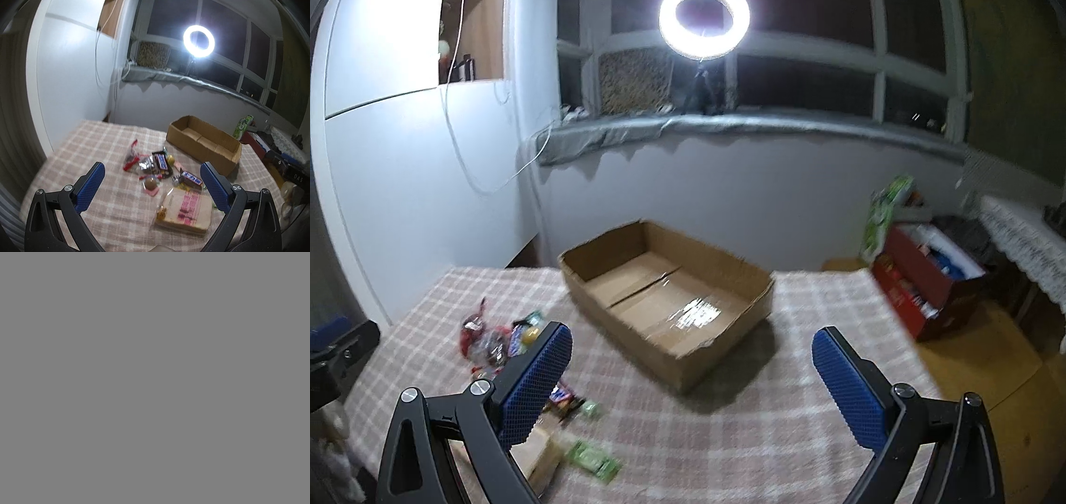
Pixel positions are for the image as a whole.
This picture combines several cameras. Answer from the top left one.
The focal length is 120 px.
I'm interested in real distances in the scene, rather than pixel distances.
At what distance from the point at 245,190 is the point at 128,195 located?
0.342 metres

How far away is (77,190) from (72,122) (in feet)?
1.346

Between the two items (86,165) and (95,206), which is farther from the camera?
(86,165)

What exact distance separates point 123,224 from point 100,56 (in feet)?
2.109

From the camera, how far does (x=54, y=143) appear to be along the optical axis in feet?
0.898

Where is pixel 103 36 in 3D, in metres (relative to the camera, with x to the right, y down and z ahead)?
(-0.242, -0.450, 0.409)

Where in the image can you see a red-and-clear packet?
(132,157)

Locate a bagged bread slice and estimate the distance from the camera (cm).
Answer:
(186, 210), 17.2 cm

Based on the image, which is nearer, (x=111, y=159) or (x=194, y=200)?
(x=194, y=200)

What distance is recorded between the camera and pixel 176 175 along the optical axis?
29.1cm

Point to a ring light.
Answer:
(199, 44)

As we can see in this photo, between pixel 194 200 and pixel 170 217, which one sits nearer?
pixel 170 217

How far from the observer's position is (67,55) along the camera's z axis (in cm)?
24.5

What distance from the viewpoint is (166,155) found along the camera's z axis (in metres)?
0.317

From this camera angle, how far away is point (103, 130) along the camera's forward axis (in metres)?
0.406

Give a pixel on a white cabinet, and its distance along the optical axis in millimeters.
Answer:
(73, 77), 323 millimeters

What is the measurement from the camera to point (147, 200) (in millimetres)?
217

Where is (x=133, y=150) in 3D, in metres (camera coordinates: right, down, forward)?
(-0.049, 0.056, 0.305)

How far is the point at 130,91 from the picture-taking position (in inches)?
31.33

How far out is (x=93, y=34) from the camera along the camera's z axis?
13.04 inches

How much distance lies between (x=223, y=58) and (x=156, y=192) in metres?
1.786

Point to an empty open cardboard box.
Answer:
(203, 144)

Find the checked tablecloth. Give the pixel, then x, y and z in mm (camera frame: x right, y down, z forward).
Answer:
(93,151), at (-171, 65, 309)
